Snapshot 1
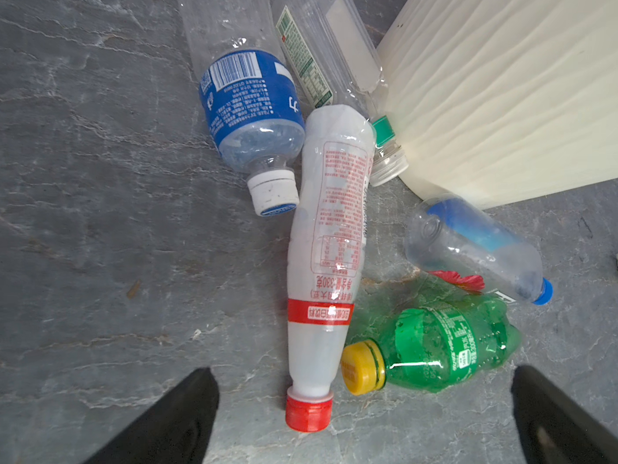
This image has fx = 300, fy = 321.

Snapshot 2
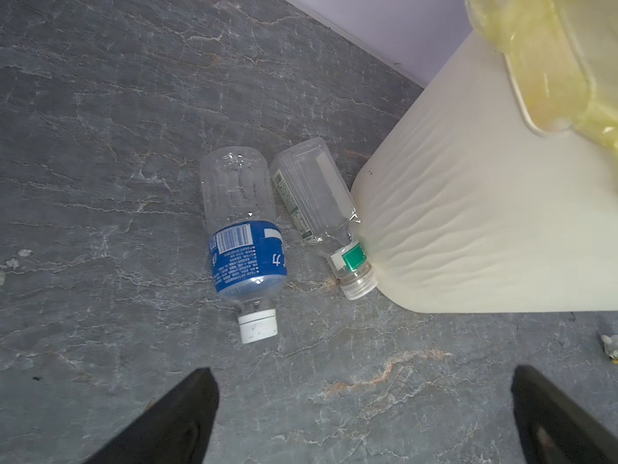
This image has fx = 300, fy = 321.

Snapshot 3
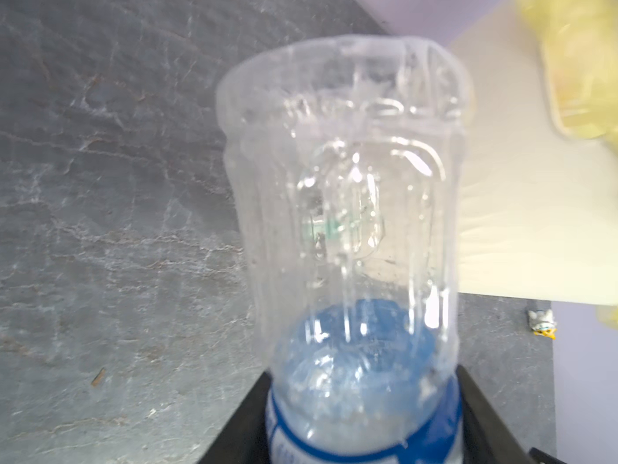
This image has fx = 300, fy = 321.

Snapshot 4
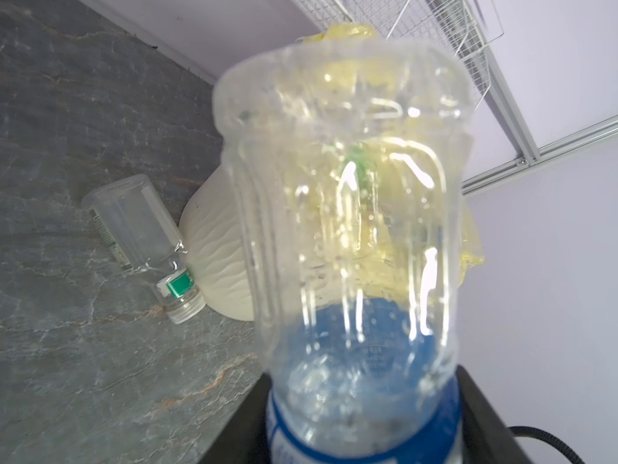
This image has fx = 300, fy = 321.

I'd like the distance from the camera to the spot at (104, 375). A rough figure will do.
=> 0.35 meters
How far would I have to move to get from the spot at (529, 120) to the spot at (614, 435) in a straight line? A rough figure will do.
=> 0.63 meters
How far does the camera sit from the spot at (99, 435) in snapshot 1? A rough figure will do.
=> 0.19 meters
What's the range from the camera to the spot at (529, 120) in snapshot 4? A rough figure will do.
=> 0.60 meters
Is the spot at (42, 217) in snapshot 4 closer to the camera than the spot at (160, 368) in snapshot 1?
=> No
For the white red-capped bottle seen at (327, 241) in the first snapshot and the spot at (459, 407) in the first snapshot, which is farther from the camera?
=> The spot at (459, 407) in the first snapshot
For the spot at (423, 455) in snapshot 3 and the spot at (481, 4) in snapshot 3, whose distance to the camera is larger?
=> The spot at (481, 4) in snapshot 3
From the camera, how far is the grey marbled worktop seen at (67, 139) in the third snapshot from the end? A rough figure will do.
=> 0.30 meters
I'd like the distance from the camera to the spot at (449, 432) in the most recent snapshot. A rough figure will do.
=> 0.06 meters
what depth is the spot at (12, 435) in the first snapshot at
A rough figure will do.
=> 0.18 meters
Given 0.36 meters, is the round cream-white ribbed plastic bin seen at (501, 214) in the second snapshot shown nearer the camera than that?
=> Yes
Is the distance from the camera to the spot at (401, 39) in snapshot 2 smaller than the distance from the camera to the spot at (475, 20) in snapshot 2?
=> No
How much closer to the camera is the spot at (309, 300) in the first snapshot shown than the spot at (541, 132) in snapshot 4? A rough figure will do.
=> 0.44 meters
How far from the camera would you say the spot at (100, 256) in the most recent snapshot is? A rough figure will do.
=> 0.38 meters
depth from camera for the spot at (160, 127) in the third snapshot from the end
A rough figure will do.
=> 0.33 meters
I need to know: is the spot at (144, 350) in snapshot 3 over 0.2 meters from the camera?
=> Yes
